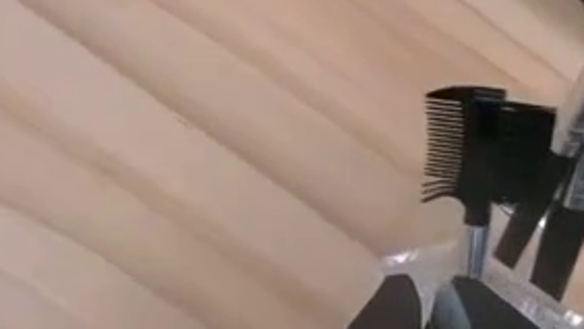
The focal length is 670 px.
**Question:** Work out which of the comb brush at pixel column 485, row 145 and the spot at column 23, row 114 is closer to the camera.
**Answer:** the comb brush at pixel column 485, row 145

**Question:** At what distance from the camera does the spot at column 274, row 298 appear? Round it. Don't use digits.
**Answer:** twenty-two centimetres

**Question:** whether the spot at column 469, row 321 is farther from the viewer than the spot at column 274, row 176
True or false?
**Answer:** false

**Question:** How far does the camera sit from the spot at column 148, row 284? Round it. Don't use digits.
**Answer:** twenty-two centimetres

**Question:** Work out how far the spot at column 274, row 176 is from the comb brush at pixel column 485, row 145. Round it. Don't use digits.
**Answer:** eleven centimetres

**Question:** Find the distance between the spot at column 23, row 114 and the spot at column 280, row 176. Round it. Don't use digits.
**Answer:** eight centimetres

